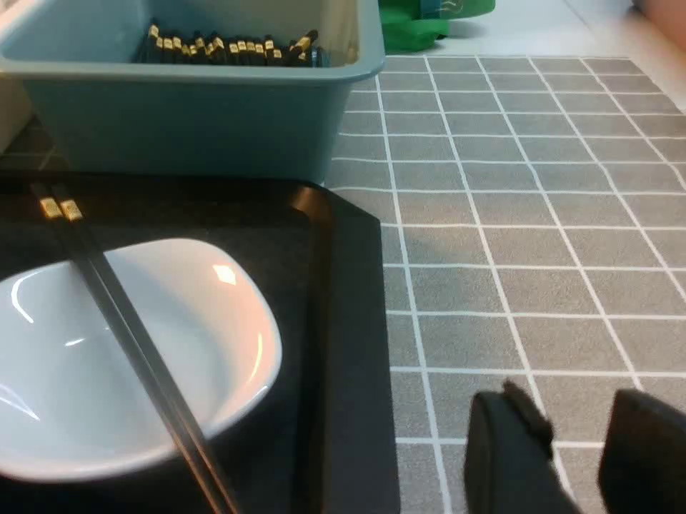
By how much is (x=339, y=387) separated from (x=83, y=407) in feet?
0.35

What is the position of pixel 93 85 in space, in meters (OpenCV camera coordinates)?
(-0.132, -0.091, 0.343)

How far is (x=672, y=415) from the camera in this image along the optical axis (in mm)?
97

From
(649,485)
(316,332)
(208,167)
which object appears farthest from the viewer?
(208,167)

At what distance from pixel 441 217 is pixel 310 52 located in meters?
0.22

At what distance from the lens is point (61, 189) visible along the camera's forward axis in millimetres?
375

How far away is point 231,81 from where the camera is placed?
33.4 centimetres

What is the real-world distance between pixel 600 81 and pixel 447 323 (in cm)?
31.3

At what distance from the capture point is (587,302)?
0.34 metres

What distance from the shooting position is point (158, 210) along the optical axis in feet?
1.23

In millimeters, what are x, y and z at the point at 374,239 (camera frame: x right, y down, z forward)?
(16, -9, 331)

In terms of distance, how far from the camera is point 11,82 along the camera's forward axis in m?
0.40

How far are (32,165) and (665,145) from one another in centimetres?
42.5

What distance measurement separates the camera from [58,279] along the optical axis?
29.7 cm

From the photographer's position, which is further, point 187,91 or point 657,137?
point 657,137

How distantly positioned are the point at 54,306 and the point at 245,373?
0.339 ft

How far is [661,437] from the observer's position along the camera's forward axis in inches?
3.62

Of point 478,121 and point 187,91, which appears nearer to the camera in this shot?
point 187,91

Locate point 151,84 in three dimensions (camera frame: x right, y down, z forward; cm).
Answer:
(-10.1, -9.1, 34.2)

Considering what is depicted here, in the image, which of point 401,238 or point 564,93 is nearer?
point 401,238

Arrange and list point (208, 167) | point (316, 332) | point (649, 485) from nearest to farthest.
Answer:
point (649, 485)
point (316, 332)
point (208, 167)

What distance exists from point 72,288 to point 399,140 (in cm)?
24.5

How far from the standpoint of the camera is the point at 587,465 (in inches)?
10.32
